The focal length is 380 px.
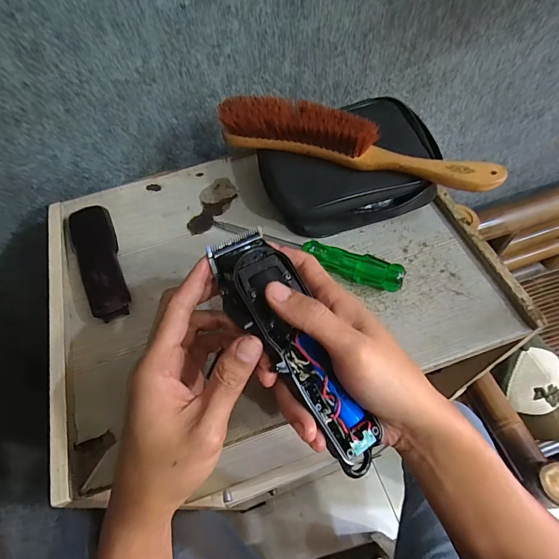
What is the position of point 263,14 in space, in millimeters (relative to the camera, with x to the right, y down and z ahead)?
(-16, -260, 371)

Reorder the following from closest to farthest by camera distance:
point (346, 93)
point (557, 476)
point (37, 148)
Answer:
1. point (37, 148)
2. point (346, 93)
3. point (557, 476)

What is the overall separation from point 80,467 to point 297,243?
0.26 m

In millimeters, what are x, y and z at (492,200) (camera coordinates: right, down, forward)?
(436, -163, 775)

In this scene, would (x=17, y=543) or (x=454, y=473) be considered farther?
(x=17, y=543)

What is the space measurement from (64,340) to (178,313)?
0.485 feet

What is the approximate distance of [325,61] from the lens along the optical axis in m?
0.43

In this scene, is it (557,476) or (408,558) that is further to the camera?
(557,476)

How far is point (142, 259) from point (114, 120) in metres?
0.16

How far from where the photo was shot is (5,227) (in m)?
0.46

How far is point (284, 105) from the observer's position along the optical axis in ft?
1.19

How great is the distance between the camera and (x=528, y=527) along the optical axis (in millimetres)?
263

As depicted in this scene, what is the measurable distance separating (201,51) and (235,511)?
3.430 feet

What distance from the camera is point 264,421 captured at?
294mm

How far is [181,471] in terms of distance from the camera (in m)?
0.23

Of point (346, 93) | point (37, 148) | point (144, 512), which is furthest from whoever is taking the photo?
point (346, 93)

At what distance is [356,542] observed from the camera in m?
0.97

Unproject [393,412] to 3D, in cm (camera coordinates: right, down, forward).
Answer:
(7.0, 8.1, 23.1)

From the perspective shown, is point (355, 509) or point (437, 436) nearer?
point (437, 436)

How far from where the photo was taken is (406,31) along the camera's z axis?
1.428 feet

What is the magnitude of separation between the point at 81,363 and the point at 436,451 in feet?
0.94

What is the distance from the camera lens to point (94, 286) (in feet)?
1.12
